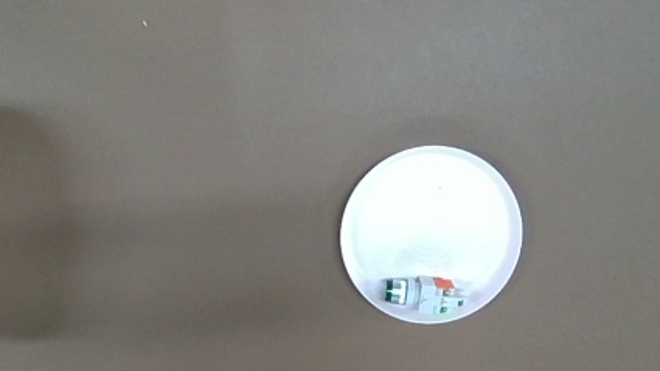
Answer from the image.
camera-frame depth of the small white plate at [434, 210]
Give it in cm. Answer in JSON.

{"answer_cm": 62.1}

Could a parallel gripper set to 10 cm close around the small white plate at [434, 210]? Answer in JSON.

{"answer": false}

